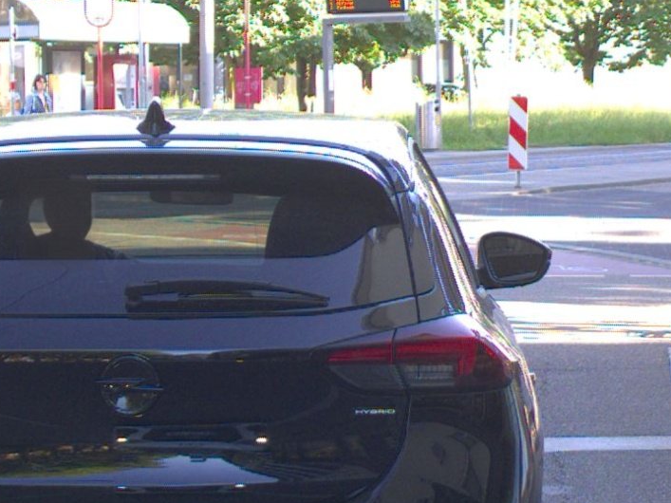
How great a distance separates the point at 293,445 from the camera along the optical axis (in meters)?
6.41

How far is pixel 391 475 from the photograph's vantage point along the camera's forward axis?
21.2ft

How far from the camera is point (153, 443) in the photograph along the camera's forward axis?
6.43 meters

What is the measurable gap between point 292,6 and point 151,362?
6964 centimetres

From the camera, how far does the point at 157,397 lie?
21.3 feet

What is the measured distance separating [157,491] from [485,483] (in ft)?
2.17

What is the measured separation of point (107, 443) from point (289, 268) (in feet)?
2.08

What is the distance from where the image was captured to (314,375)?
21.0 ft

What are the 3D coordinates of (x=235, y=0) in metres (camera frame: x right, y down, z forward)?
(-2.01, -5.02, 65.38)

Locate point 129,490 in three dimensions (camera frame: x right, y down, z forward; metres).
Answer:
(-0.40, 0.47, 6.42)

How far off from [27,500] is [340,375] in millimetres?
659

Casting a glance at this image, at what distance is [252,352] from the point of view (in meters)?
6.55

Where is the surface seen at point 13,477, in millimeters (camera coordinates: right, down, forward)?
(-639, 446, 6496)

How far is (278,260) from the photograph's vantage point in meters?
6.61

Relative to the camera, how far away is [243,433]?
6.38 m

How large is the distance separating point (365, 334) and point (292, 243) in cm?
33

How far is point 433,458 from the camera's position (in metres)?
6.50

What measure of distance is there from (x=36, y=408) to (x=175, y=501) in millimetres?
338
